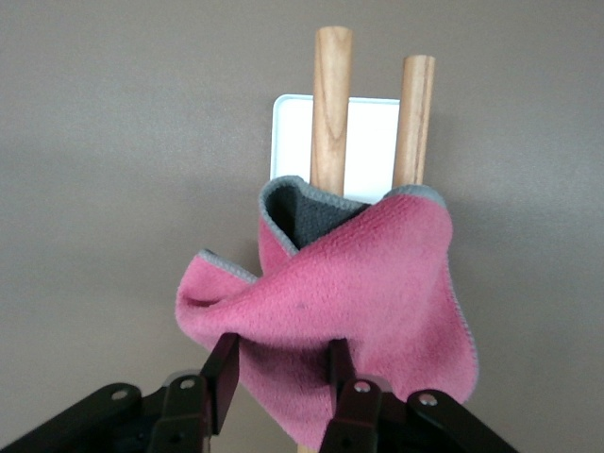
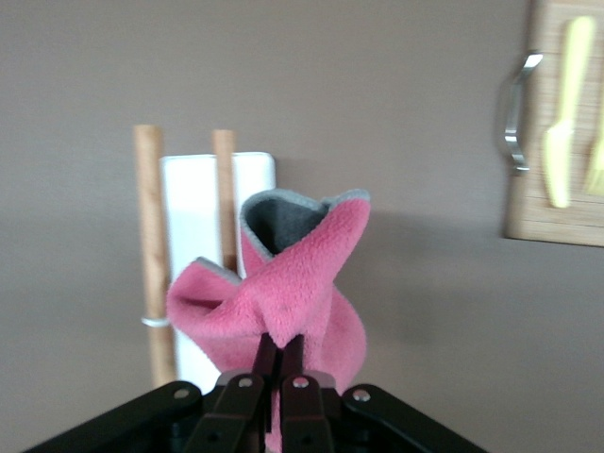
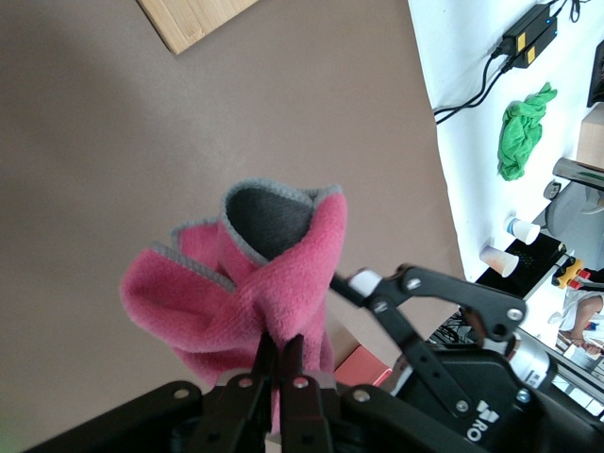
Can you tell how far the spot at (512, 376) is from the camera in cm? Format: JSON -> {"result_cm": 19.5}
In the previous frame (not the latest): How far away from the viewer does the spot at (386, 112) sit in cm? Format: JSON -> {"result_cm": 35.3}
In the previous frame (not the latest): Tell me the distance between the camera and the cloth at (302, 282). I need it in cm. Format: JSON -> {"result_cm": 15.0}
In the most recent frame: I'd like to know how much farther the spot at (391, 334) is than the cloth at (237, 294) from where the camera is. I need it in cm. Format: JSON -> {"result_cm": 5.3}
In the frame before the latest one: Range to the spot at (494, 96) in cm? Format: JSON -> {"result_cm": 35.5}
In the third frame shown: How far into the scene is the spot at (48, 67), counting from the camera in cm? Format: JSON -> {"result_cm": 35.6}
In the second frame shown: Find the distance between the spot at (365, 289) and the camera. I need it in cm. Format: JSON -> {"result_cm": 36.1}
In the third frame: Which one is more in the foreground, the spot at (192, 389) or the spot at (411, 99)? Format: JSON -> {"result": "spot at (192, 389)"}
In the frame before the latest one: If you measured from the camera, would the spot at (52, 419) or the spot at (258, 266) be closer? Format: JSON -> {"result": "spot at (258, 266)"}
